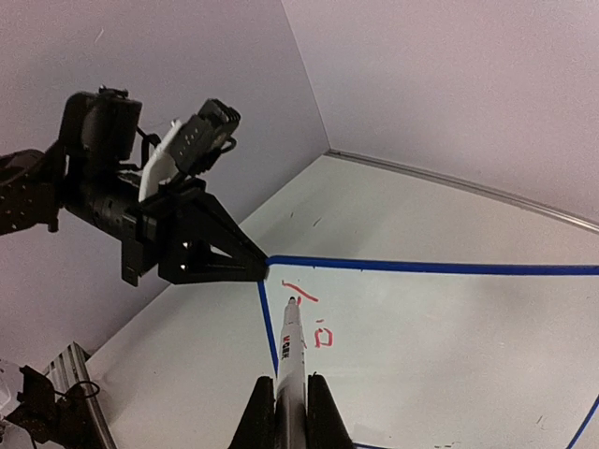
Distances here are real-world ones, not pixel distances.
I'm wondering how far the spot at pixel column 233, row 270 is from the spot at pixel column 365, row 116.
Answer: Roughly 53.9 centimetres
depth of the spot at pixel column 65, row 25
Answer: Roughly 35.0 centimetres
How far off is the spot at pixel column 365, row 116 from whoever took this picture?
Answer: Roughly 66.1 centimetres
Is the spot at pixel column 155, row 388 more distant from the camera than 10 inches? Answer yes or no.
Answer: Yes
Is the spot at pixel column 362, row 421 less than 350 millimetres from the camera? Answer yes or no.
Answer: Yes
